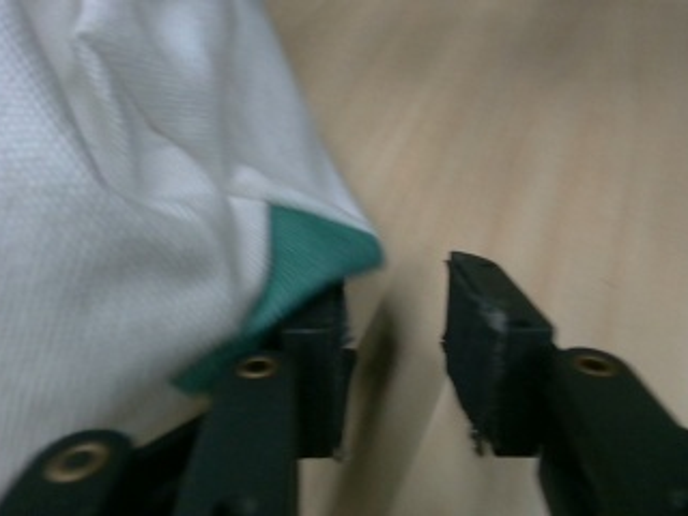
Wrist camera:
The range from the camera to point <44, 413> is 7 centimeters.
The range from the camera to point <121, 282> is 8 centimeters.
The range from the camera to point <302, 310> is 9 centimeters.
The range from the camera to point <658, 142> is 16 centimeters.
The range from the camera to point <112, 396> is 8 centimeters.
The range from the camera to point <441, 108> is 18 centimeters.
